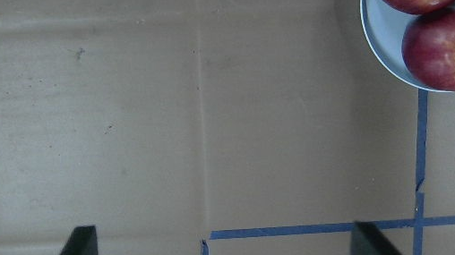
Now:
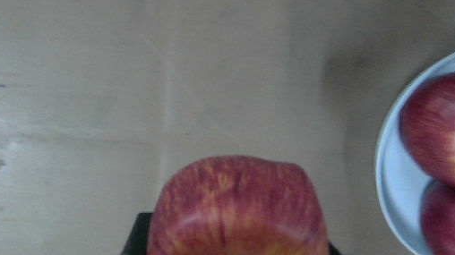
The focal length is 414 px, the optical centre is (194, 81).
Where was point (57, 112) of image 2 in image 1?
[117, 7]
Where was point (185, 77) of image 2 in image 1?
out of view
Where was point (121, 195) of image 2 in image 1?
[170, 65]
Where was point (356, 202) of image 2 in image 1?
[351, 50]
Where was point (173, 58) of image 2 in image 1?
out of view
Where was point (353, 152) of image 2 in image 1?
[342, 10]
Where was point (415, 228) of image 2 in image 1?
[402, 65]
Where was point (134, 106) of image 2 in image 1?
out of view
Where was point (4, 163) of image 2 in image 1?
[84, 50]
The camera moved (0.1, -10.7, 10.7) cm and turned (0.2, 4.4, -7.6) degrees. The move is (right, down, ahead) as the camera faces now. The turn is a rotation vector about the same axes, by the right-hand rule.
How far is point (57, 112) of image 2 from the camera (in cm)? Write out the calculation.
Same point in image 1: (117, 7)
Lens distortion: small
Corrected for the turn = (117, 7) rotated by (-0.2, -4.4, 7.6) degrees = (94, -5)
Disparity in y = -5 − 112 = -117 px
Pixels from centre = -5 − 81 = -86 px
Depth = (focal length × move down − pixels from centre × move ahead) ÷ disparity = (414 × (-10.7) − (-86) × 10.7) ÷ (-117) = (-4429.8 − (-920.2)) ÷ (-117) = -3509.6 ÷ (-117) = 30.0 cm
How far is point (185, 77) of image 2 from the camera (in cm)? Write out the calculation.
Same point in image 1: out of view, so can't triangulate
Depth ≈ 30.4 cm
